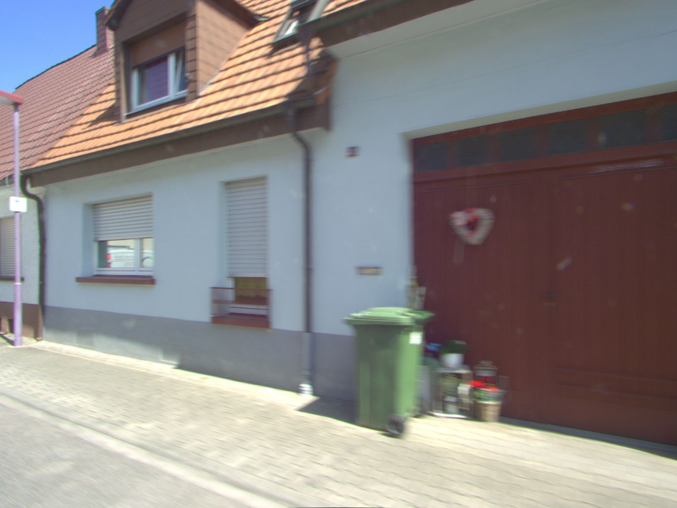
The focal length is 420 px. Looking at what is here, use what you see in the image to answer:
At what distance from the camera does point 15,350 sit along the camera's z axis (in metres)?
7.25

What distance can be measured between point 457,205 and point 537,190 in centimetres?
75

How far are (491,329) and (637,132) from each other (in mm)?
2066

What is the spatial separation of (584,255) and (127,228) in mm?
6860

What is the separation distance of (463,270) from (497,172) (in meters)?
0.99

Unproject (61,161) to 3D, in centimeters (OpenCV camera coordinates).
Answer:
(-499, -160, 750)

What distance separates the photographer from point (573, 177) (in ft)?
12.4

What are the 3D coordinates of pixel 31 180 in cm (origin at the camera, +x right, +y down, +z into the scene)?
(-606, -139, 823)

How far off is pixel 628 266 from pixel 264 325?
388 cm

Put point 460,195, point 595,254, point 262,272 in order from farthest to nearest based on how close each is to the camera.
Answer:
point 262,272
point 460,195
point 595,254

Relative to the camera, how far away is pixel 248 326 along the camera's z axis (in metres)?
5.31

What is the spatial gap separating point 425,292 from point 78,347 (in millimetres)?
6498

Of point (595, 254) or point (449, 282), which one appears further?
point (449, 282)

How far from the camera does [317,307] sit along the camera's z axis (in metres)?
4.89

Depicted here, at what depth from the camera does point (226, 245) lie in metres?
5.86

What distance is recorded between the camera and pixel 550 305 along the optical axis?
387 centimetres

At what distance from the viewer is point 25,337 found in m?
8.54

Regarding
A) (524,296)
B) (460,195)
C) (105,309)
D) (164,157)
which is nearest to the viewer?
(524,296)

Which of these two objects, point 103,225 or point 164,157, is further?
point 103,225

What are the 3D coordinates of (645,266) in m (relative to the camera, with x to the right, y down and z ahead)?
(2.60, 0.10, 3.53)

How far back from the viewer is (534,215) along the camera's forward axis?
3.97m

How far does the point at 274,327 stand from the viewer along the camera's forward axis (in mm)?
5166

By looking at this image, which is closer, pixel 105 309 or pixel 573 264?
pixel 573 264
